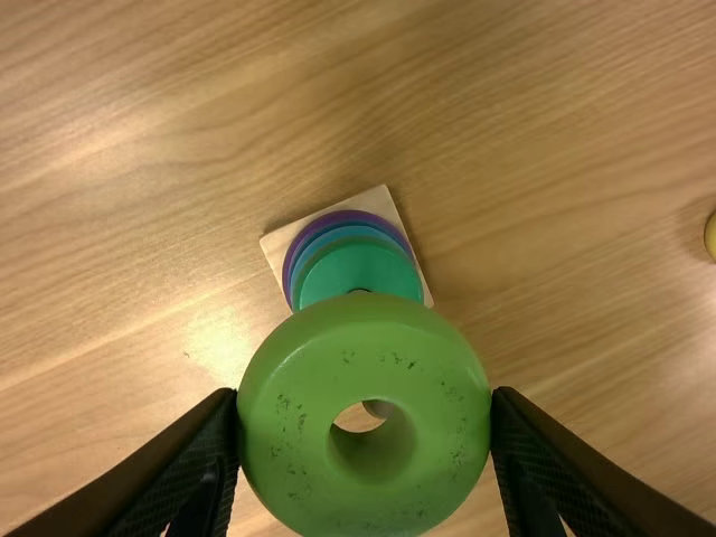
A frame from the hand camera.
Q1. For this photo, is pixel (x=129, y=231) or pixel (x=374, y=283) closer to the camera? Format: JSON
A1. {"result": "pixel (x=374, y=283)"}

Q2. From the camera, how far is pixel (x=218, y=437) in m? Format: JSON
A2. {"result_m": 0.08}

Q3. Let me know the depth of pixel (x=537, y=151). Use m. Format: JSON
A3. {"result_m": 0.29}

